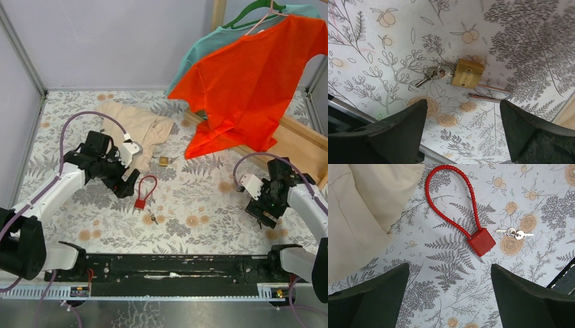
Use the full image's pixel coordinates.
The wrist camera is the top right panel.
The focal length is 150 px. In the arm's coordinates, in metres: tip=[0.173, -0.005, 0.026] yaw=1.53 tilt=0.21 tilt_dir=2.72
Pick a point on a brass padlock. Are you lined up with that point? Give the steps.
Brass padlock: pixel (467, 73)
Where the gripper would land: (461, 86)
Error right in the image ≈ 0.006 m
Error up in the image ≈ 0.025 m
Image right, in the arm's axes = (cos(yaw), sin(yaw)) = (cos(1.53), sin(1.53)) = (0.041, 0.999)
Image up, in the arm's axes = (-sin(yaw), cos(yaw)) = (-0.999, 0.041)
Move = error right × image right + error up × image up = 0.006 × (0.041, 0.999) + 0.025 × (-0.999, 0.041) = (-0.025, 0.007) m
Goal = tip + move = (0.173, -0.005) + (-0.025, 0.007) = (0.148, 0.002) m
Length of the move = √((-0.025)² + 0.007²) = 0.026 m
Lined up (within 0.02 m)? 0.026 ≥ 0.02, so no
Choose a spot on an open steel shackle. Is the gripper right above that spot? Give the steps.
Open steel shackle: pixel (492, 93)
Where the gripper would land: (461, 86)
Error right in the image ≈ 0.038 m
Error up in the image ≈ -0.013 m
Image right, in the arm's axes = (cos(yaw), sin(yaw)) = (cos(1.53), sin(1.53)) = (0.041, 0.999)
Image up, in the arm's axes = (-sin(yaw), cos(yaw)) = (-0.999, 0.041)
Move = error right × image right + error up × image up = 0.038 × (0.041, 0.999) + (-0.013) × (-0.999, 0.041) = (0.015, 0.037) m
Goal = tip + move = (0.173, -0.005) + (0.015, 0.037) = (0.188, 0.032) m
Length of the move = √(0.015² + 0.037²) = 0.040 m
Lined up (within 0.02 m)? 0.040 ≥ 0.02, so no
